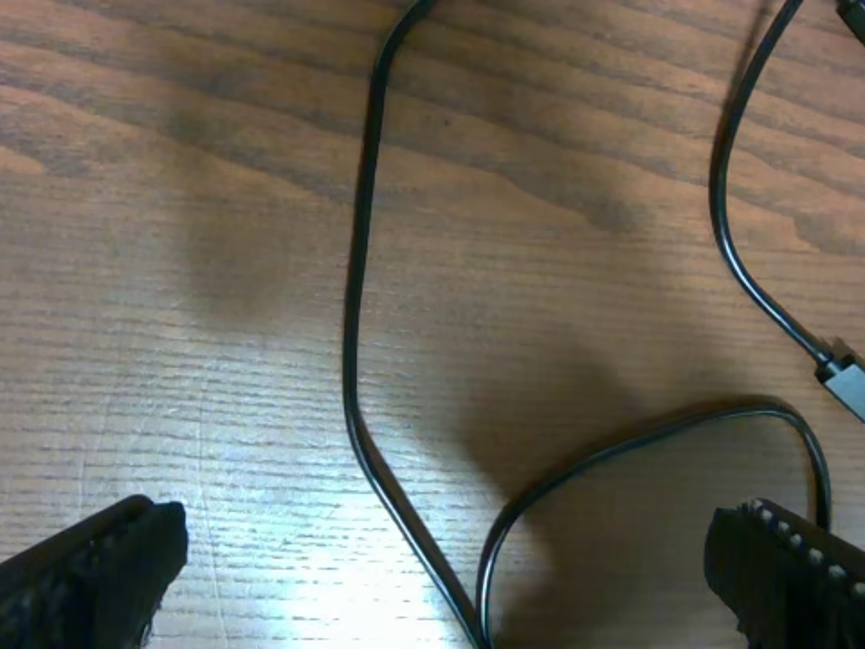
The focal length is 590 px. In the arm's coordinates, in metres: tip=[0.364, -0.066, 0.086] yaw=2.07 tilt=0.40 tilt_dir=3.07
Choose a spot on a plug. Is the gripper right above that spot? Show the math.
Plug: at (847, 377)
Spot straight below the gripper: (380, 396)
Gap right in the picture ≈ 0.171 m
Gap up in the picture ≈ 0.002 m
Picture right, in the arm's axes = (cos(yaw), sin(yaw)) = (cos(2.07), sin(2.07)) = (-0.479, 0.878)
Picture up, in the arm's axes = (-sin(yaw), cos(yaw)) = (-0.878, -0.479)
Move = gap right × picture right + gap up × picture up = 0.171 × (-0.479, 0.878) + 0.002 × (-0.878, -0.479) = (-0.084, 0.149) m
New position = tip + move = (0.364, -0.066) + (-0.084, 0.149) = (0.280, 0.083) m
Length of the move = √((-0.084)² + 0.149²) = 0.171 m
Lined up (within 0.02 m)? 0.171 ≥ 0.02, so no
